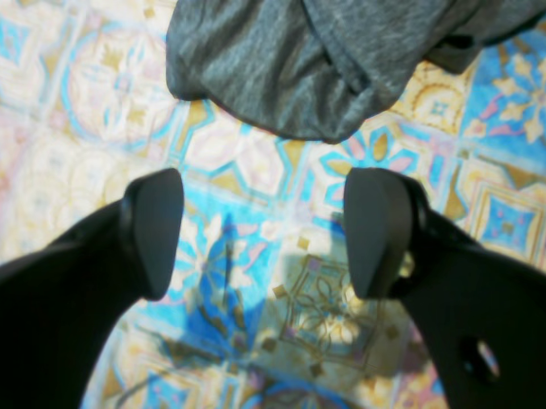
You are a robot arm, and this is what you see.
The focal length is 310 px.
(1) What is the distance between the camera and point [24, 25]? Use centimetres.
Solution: 22
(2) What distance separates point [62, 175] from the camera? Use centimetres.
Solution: 21
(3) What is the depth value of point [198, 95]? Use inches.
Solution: 8
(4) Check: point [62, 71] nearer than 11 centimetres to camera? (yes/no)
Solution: No
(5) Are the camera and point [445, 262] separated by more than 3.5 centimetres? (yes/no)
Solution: Yes
